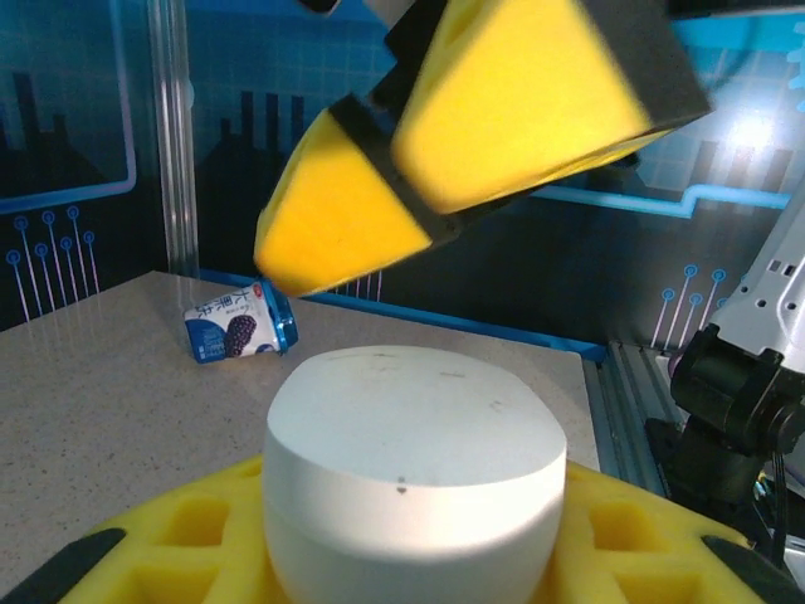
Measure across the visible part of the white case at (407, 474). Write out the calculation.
Actual size ≈ 3.5 cm
Edge pixels: (262, 474), (565, 474)
Size in the image = 565 - 262 = 303 px
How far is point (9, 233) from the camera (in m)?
0.585
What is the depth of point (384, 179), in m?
0.165
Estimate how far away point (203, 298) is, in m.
0.740
